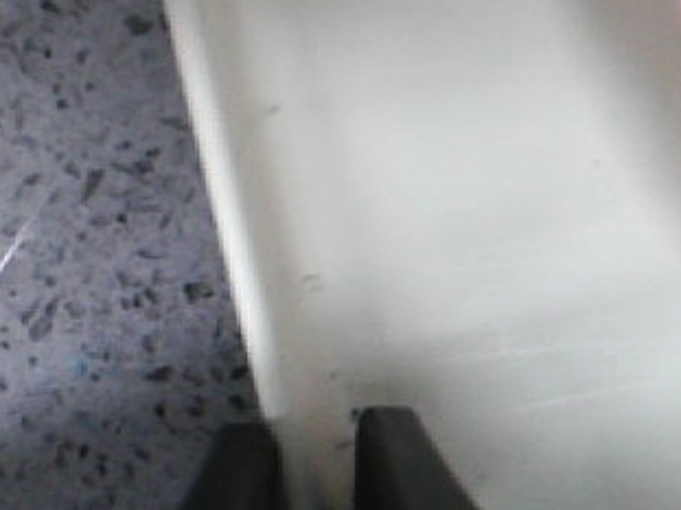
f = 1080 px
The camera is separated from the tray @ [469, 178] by 5.3 in.
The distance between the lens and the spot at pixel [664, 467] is 5.1 in.
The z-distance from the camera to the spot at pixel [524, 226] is 5.3 in.
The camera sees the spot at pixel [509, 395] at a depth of 5.3 in.
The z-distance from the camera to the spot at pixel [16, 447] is 5.3 in.
